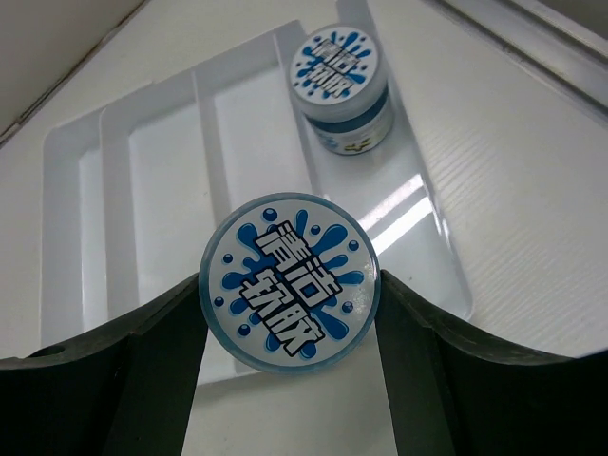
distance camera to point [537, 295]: 23.6 cm
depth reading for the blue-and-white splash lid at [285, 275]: 13.1 cm
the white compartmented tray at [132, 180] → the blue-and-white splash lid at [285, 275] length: 29.4 cm
